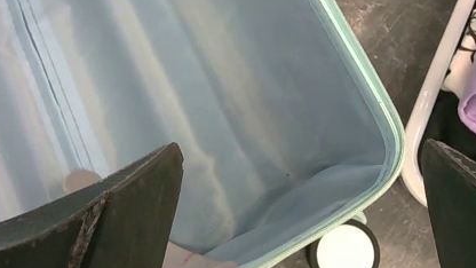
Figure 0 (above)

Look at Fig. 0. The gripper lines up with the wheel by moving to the right.
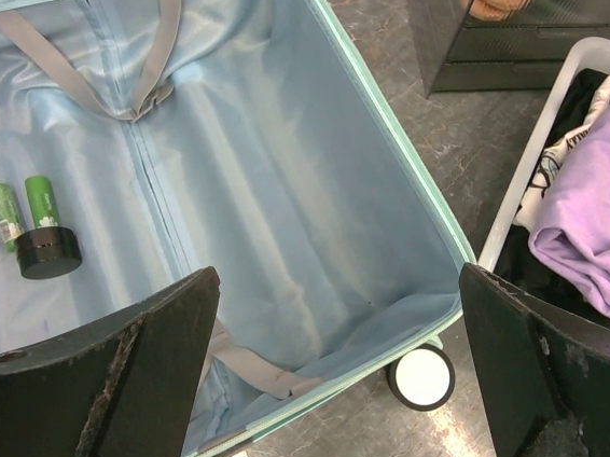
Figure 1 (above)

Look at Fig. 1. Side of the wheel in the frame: right.
